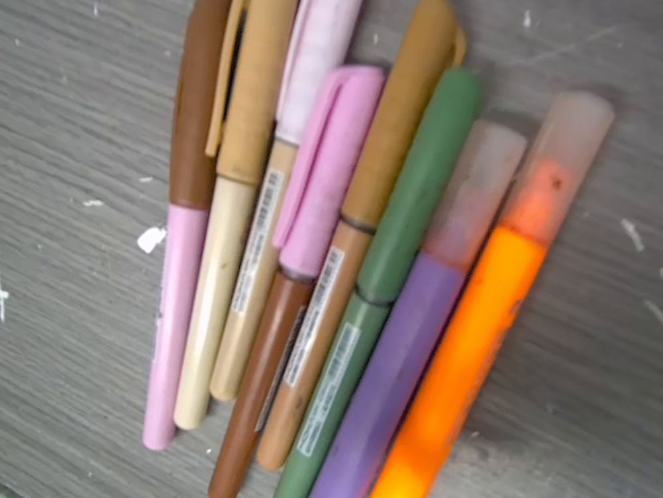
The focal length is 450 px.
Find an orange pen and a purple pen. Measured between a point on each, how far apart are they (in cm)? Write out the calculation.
Orange pen: pixel (581, 116), depth: about 11.3 cm
Purple pen: pixel (493, 149), depth: about 11.4 cm
Gap across the image: about 2.3 cm
Depth gap = 11.4 - 11.3 = 0.1 cm
Distance = sqrt(gap across the image^2 + depth gap^2) = sqrt(2.3^2 + 0.1^2) = 2.3 cm
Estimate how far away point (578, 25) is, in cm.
11.9
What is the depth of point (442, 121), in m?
0.11
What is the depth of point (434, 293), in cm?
12.3
